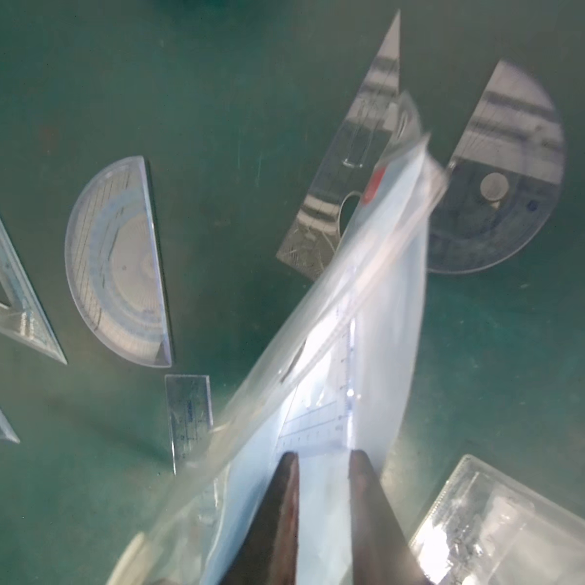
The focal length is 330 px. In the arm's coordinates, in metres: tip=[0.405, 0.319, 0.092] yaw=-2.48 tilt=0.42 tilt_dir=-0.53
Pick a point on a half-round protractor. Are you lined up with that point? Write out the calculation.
Half-round protractor: at (495, 208)
Where the gripper would land: (345, 380)
Gap right in the image ~ 0.067 m
Gap up in the image ~ 0.080 m
Image right, in the arm's axes = (cos(yaw), sin(yaw)) = (cos(-2.48), sin(-2.48)) = (-0.789, -0.614)
Image up, in the arm's axes = (-sin(yaw), cos(yaw)) = (0.614, -0.789)
Move = gap right * image right + gap up * image up = 0.067 * (-0.789, -0.614) + 0.080 * (0.614, -0.789) = (-0.004, -0.104) m
Target = tip + move = (0.405, 0.319) + (-0.004, -0.104) = (0.401, 0.215) m
Distance to move = sqrt((-0.004)**2 + (-0.104)**2) = 0.104 m
Lined up (within 0.02 m)? 0.104 >= 0.02, so no
